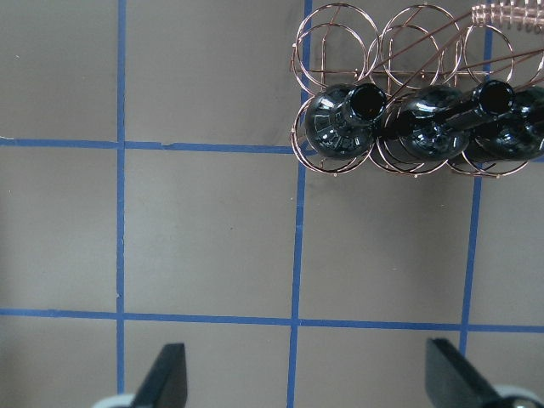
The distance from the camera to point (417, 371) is 22.0 in.
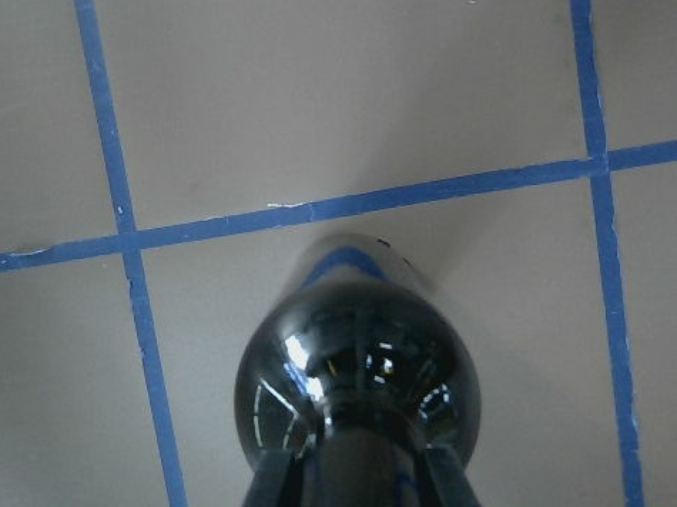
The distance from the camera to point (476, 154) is 13.0 in.
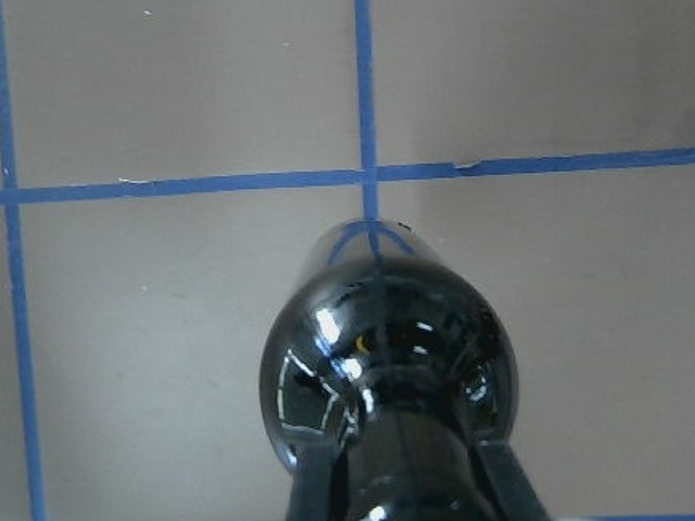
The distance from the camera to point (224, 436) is 20.2 in.
